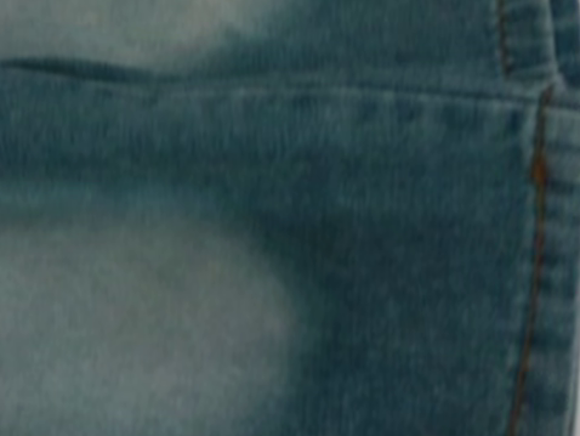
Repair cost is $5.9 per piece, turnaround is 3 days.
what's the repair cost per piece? The repair cost is $5.9 per piece.
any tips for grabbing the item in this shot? Pinch it along the thick edge on the right and lift slowly so it doesn't bunch up.
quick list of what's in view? Faded blue denim garment, seams, brown stitching
What's the distance to the stitched hem at [553, 310] from the camera position? Use a full sentence. The z-distance from the camera to the stitched hem at [553, 310] is 23.5cm.
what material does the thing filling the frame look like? It looks like blue denim with faded patches.
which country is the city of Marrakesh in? Morocco
Please tell me the depth of pixel [431, 345] as seen from the camera. Use a full sentence. The depth of pixel [431, 345] is 23.9cm.
How far away does pixel [419, 373] sit from the point where this was shot? Use a full sentence. The image puts pixel [419, 373] at a depth of 23.7cm.
Find the depth of pixel [112, 253]. Use a full sentence. The estimated depth of pixel [112, 253] from the camera is 26.9cm.
